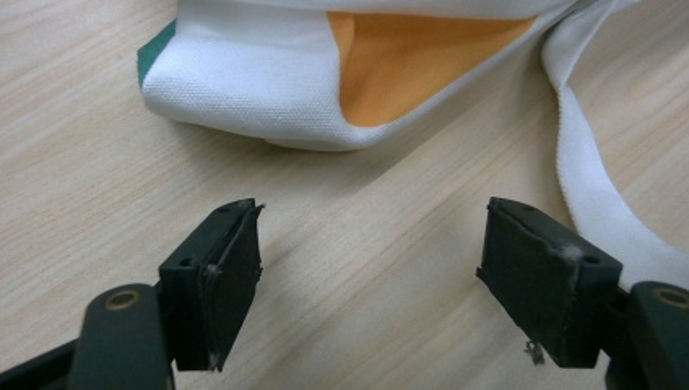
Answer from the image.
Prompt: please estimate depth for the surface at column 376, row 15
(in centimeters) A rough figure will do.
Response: Roughly 11 centimeters from the viewpoint.

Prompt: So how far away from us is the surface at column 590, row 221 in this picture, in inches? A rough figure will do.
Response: Close to 4 inches.

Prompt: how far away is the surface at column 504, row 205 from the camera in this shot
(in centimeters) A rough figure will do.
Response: 8 centimeters from the camera.

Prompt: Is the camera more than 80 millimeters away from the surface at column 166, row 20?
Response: Yes

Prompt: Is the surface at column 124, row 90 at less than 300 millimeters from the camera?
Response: Yes

